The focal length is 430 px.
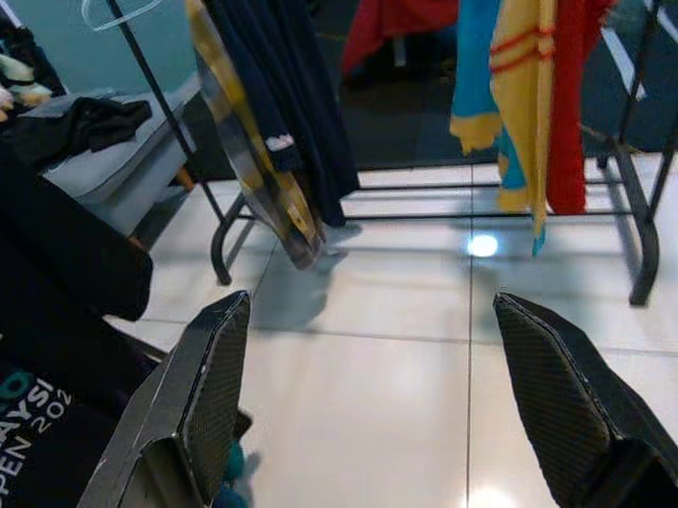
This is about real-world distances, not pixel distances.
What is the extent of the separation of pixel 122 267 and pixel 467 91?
64.7 centimetres

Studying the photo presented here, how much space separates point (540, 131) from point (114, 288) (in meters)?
0.551

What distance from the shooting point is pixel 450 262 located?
986 millimetres

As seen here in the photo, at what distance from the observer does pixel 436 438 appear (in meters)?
0.735

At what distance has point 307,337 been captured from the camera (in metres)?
0.937

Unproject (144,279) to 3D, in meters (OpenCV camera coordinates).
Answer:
(-0.226, 0.041, 0.503)

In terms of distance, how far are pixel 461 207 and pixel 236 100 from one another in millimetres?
639

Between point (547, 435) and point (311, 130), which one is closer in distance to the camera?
point (547, 435)

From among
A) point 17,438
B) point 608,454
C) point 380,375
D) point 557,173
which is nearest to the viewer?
point 608,454

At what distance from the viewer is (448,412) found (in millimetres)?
760

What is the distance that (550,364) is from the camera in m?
0.084

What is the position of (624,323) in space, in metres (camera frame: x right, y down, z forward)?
(0.538, 0.147, 0.797)

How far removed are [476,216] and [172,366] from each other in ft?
3.370

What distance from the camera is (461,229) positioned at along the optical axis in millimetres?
1050

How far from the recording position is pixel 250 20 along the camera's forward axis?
2.128 feet

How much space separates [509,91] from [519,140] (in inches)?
2.71

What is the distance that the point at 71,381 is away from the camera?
43.0cm

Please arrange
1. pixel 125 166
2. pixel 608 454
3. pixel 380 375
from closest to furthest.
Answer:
pixel 608 454
pixel 380 375
pixel 125 166

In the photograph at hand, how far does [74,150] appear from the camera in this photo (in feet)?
3.605

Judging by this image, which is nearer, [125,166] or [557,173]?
[557,173]

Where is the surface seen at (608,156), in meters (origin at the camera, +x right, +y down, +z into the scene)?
(0.667, -0.218, 1.048)

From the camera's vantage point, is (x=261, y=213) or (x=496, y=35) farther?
(x=261, y=213)

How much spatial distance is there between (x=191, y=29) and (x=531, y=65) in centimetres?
45.8
